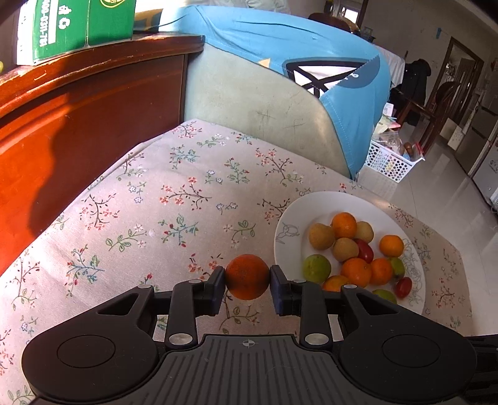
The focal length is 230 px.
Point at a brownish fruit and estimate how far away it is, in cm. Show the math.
Location: (320, 235)
Endpoints: (321, 223), (321, 250)
Size in pixels = 250 - 223 = 27 px
Real size ≈ 2.8 cm
Distance from the camera = focal length * real size / size in pixels = 230 * 2.8 / 27 = 23.9 cm
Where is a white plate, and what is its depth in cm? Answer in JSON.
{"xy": [312, 208], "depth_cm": 27.6}
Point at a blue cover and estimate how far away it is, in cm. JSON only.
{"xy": [293, 42], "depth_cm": 25.7}
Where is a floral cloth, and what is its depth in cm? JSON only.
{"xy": [199, 196], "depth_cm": 27.3}
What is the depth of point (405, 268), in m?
0.243
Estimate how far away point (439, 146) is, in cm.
230.6
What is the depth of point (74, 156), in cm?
21.1
